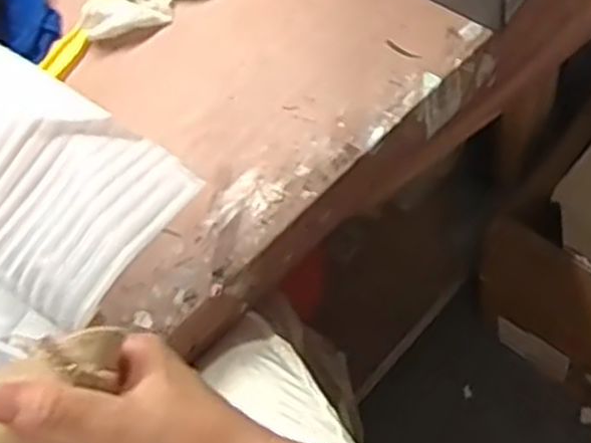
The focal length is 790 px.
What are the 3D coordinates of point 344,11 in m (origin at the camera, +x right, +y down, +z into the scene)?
(0.049, -0.213, 0.790)

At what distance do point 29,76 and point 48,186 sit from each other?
155 millimetres

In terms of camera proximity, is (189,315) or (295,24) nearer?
(189,315)

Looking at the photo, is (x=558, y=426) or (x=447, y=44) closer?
(x=447, y=44)

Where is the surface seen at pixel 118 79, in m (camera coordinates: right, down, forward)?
(-0.168, -0.141, 0.813)

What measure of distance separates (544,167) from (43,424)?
2.684 ft

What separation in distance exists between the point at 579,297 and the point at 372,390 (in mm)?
379

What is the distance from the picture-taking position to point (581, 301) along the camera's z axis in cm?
98.6

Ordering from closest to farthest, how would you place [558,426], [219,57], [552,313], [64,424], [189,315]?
[64,424] < [189,315] < [219,57] < [552,313] < [558,426]

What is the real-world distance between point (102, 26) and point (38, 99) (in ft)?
0.321

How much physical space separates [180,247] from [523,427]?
76.0cm

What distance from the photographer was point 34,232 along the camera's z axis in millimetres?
631

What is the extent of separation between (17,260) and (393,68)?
0.354 metres

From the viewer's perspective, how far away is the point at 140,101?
0.793 meters

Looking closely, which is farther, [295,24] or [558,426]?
[558,426]

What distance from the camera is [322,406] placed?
2.237 ft

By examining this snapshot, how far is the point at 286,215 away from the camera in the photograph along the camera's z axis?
710mm

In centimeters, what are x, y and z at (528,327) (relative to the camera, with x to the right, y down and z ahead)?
(34.9, 16.2, 117.0)

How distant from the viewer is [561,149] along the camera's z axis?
1.055 m

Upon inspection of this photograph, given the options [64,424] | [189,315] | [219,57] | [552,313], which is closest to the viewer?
[64,424]

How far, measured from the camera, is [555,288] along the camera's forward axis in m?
1.027

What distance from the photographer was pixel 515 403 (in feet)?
4.093

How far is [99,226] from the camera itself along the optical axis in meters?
0.614
